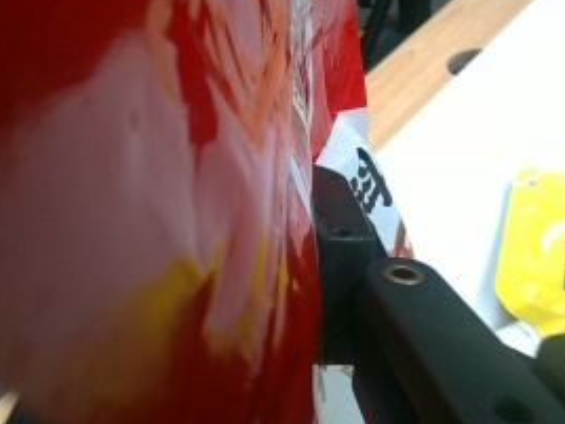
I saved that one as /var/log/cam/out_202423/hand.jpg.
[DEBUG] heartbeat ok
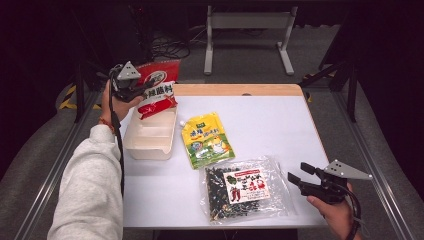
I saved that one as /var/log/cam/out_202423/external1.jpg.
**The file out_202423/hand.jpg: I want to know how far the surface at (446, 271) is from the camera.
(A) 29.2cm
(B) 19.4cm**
(A) 29.2cm

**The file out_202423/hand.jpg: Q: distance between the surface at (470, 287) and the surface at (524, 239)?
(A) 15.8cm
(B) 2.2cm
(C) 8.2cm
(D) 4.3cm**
(D) 4.3cm

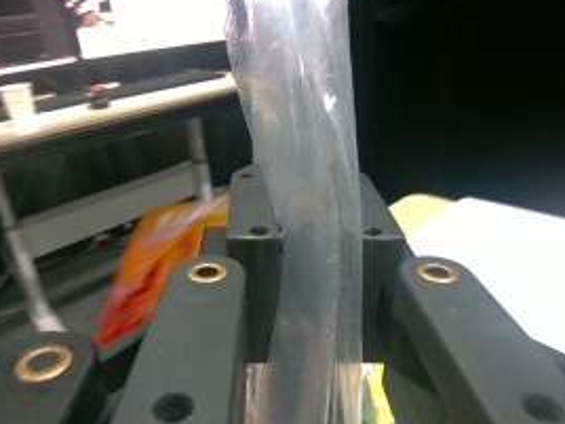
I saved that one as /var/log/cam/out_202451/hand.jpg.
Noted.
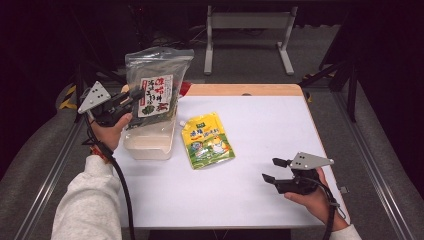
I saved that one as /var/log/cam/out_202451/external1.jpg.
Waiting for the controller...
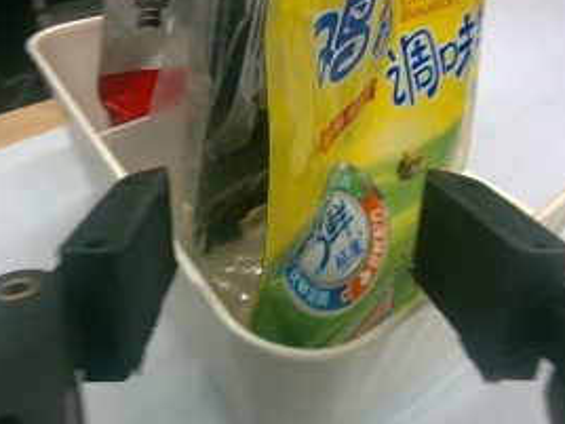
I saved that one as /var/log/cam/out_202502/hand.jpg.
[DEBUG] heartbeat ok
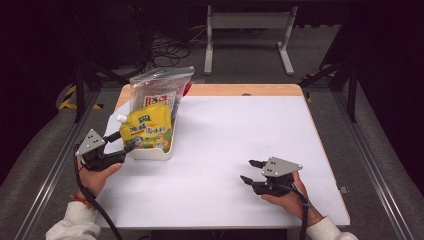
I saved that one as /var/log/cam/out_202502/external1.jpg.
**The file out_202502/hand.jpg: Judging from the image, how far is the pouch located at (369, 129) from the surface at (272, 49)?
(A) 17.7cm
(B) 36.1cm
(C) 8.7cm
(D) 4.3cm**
(D) 4.3cm

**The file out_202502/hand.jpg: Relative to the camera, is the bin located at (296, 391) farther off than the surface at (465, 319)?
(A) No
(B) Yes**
(B) Yes

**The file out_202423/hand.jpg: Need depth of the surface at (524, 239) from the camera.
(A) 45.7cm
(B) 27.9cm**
(B) 27.9cm

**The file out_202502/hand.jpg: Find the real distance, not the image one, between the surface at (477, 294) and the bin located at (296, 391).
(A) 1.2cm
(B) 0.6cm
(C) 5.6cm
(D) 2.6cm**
(C) 5.6cm

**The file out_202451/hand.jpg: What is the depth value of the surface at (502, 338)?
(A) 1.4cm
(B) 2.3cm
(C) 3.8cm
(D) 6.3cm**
(D) 6.3cm

